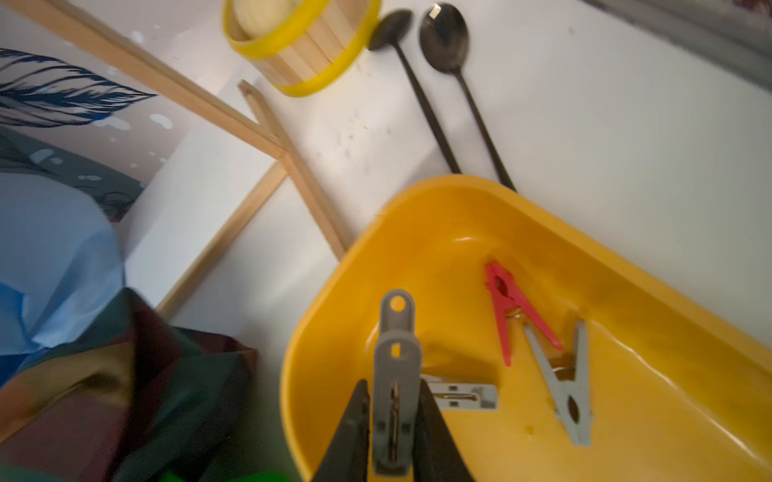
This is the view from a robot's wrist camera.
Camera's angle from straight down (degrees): 31 degrees
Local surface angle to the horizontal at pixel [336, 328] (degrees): 83 degrees
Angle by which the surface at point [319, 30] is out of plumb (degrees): 1 degree
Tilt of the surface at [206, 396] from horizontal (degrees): 83 degrees
